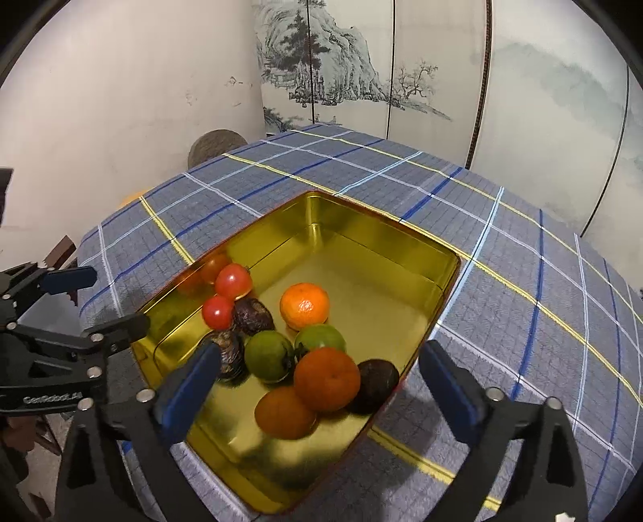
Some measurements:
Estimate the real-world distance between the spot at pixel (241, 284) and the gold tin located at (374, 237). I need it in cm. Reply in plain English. Around 13.9 cm, point to point.
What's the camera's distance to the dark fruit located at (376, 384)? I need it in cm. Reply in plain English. Roughly 13.7 cm from the viewpoint.
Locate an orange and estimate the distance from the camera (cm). (326, 380), 12.5 cm
